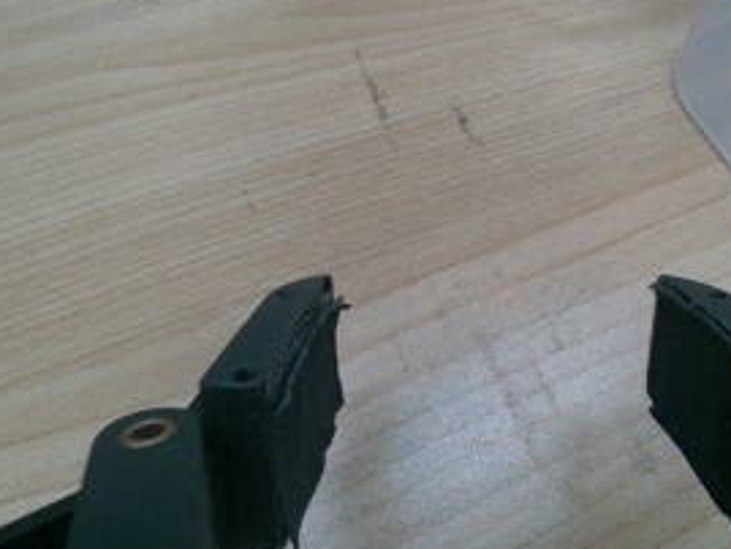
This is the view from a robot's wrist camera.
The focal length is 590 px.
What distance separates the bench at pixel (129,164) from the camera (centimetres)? Roughly 17.6cm
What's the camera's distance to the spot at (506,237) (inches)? Roughly 5.9in
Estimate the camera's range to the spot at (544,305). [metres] Roughly 0.139m
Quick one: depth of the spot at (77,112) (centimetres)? Roughly 18.8cm
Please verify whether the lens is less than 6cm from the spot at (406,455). No
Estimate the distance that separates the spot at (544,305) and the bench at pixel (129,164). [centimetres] Roughly 12.2cm
